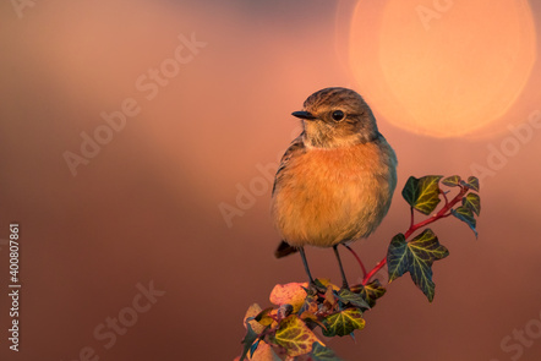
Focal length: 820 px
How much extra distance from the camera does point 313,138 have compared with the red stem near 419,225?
Approx. 123 mm
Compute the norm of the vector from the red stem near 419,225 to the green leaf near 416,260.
Approx. 15 mm
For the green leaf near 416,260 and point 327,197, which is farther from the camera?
Point 327,197
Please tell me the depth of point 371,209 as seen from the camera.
Approx. 434 mm
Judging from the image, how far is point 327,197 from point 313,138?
Approx. 44 mm
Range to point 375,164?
Approx. 452 mm
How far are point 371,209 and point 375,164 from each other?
Approx. 30 mm
